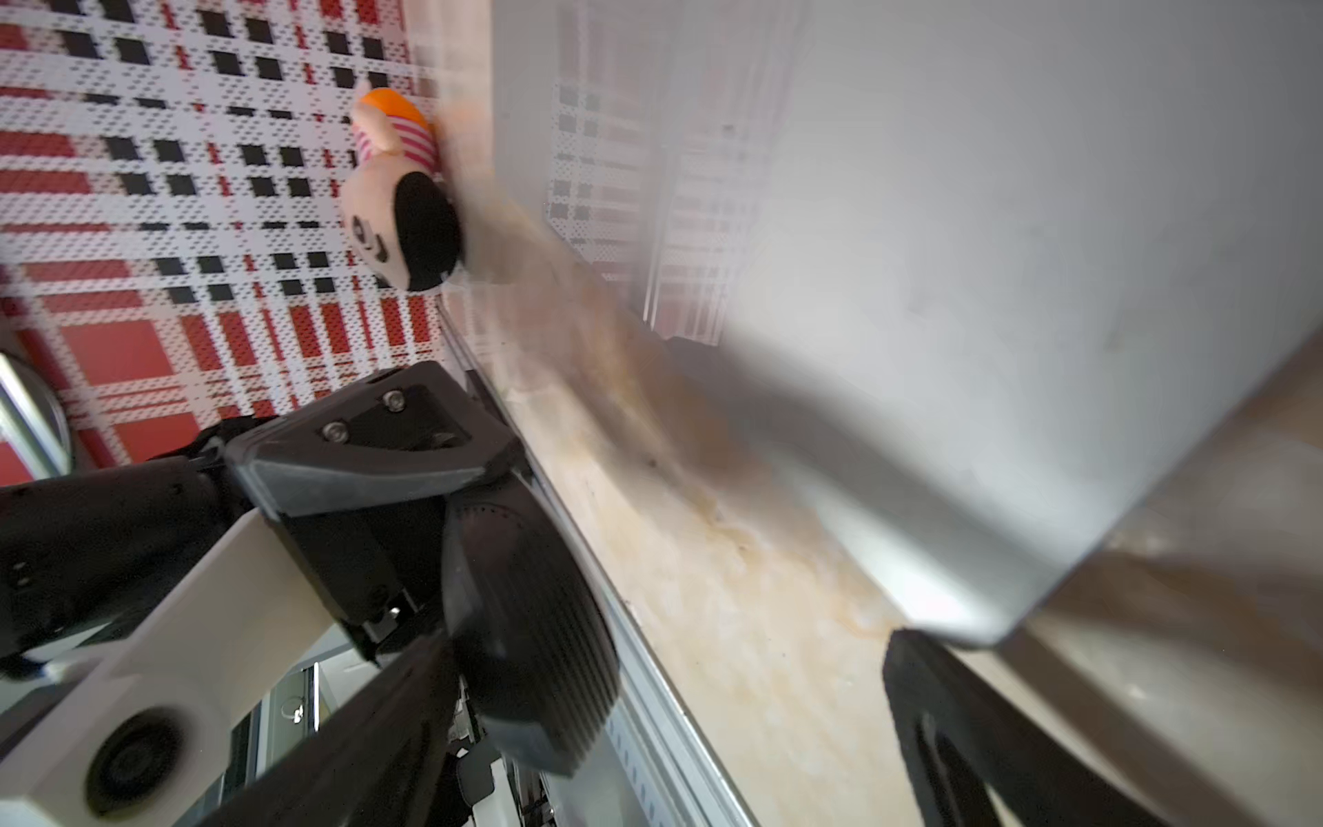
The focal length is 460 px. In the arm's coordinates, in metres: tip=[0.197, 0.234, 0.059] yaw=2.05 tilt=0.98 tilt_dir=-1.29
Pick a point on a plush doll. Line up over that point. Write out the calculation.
Plush doll: pixel (402, 222)
Where the gripper would land: (843, 570)
Gap right in the picture ~ -0.428 m
Gap up in the picture ~ 0.100 m
Picture right, in the arm's axes = (cos(yaw), sin(yaw)) = (cos(2.05), sin(2.05)) = (-0.461, 0.887)
Picture up, in the arm's axes = (-sin(yaw), cos(yaw)) = (-0.887, -0.461)
Move = gap right * picture right + gap up * picture up = -0.428 * (-0.461, 0.887) + 0.100 * (-0.887, -0.461) = (0.109, -0.426) m
Target = tip + move = (0.197, 0.234) + (0.109, -0.426) = (0.306, -0.192) m
Distance to move = sqrt(0.109**2 + (-0.426)**2) = 0.440 m
Lined up to begin with (within 0.02 m)? 0.440 >= 0.02, so no
